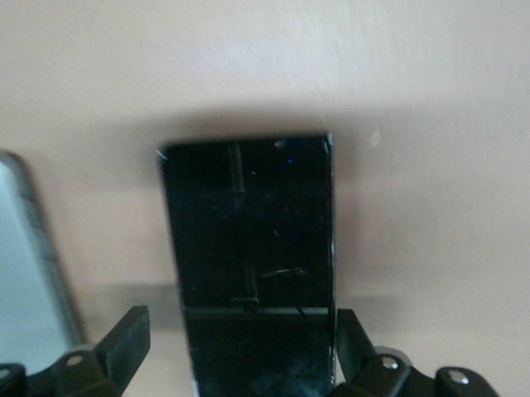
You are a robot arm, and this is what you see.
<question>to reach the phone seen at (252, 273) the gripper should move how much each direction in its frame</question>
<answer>Right: 0.005 m, up: 0.033 m, back: 0.028 m.</answer>
